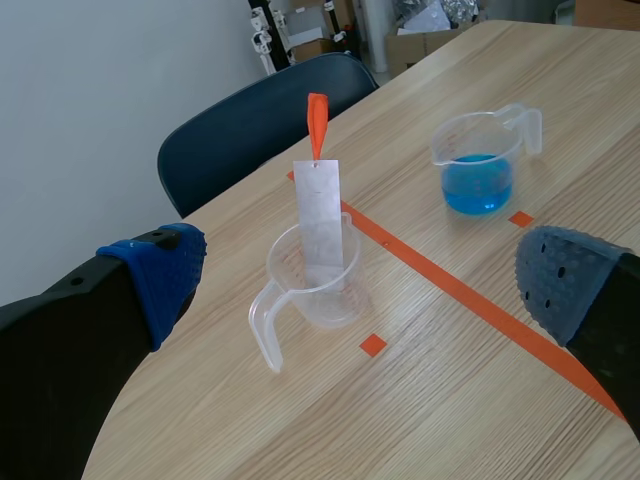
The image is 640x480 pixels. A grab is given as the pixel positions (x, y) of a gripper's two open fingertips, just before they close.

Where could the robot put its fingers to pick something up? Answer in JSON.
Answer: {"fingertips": [[302, 147], [333, 110]]}

